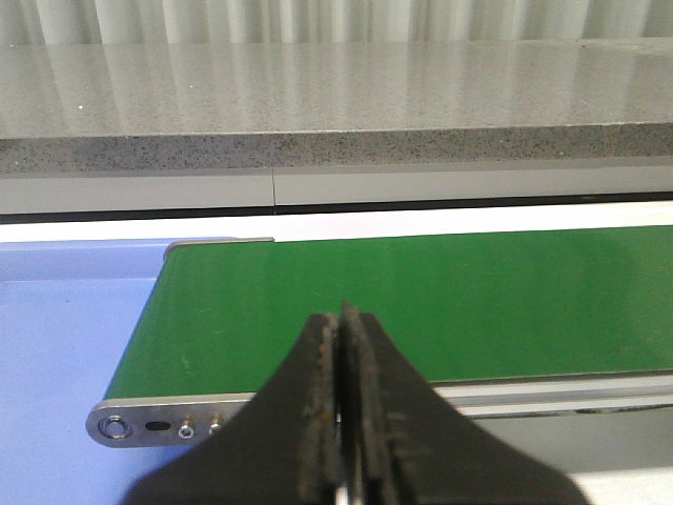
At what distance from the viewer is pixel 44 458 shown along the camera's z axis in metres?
0.30

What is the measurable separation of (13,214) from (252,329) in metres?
0.42

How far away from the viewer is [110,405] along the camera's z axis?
0.818 feet

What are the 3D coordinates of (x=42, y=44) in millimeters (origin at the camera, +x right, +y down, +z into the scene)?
(-568, -355, 1002)

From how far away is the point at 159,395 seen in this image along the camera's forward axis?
0.26 metres

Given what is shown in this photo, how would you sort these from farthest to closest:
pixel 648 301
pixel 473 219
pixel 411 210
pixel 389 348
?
pixel 411 210 → pixel 473 219 → pixel 648 301 → pixel 389 348

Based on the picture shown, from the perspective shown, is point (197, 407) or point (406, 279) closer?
point (197, 407)

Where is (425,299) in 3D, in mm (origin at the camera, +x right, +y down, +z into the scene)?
(55, 44, 322)

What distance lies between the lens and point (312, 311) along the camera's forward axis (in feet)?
1.03

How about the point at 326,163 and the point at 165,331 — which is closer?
the point at 165,331

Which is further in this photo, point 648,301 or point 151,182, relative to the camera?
point 151,182

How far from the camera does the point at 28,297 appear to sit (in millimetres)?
442

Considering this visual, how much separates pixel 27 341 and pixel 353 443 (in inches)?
15.10

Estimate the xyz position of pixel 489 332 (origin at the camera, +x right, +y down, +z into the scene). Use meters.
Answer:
(0.086, 0.059, 0.292)

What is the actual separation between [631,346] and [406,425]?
26.2cm

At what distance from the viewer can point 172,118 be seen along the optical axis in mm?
582

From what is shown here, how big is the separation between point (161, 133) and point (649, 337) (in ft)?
1.52

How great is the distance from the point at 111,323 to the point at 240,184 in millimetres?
220

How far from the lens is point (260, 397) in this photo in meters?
0.08

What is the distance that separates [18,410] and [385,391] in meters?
0.35

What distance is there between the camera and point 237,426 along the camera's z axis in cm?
6.9

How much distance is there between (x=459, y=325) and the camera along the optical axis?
29.8 centimetres

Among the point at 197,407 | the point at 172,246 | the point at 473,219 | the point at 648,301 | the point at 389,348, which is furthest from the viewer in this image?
the point at 473,219
